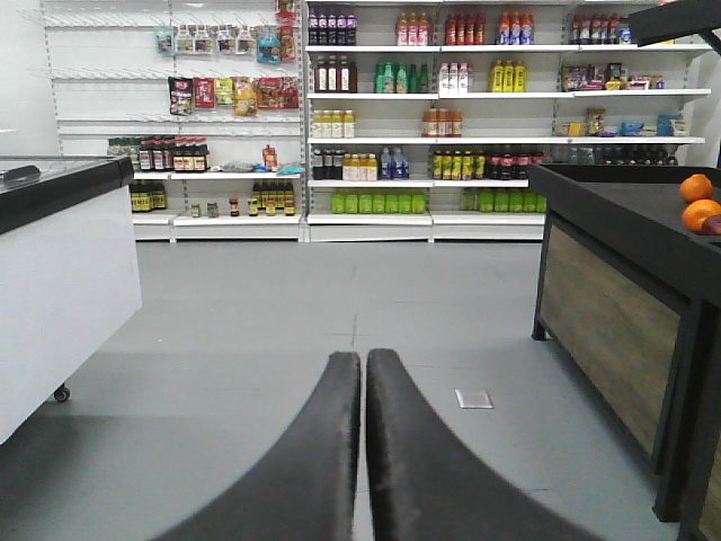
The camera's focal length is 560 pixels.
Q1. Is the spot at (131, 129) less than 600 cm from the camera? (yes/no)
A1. Yes.

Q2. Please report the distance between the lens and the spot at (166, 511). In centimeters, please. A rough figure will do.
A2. 144 cm.

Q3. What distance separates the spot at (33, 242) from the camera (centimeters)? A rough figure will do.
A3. I'd say 129 cm.

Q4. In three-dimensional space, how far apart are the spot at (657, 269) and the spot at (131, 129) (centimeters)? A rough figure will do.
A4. Around 376 cm.

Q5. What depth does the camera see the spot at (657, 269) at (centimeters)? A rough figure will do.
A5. Approximately 131 cm.

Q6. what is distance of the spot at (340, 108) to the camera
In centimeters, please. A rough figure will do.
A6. 404 cm or so.

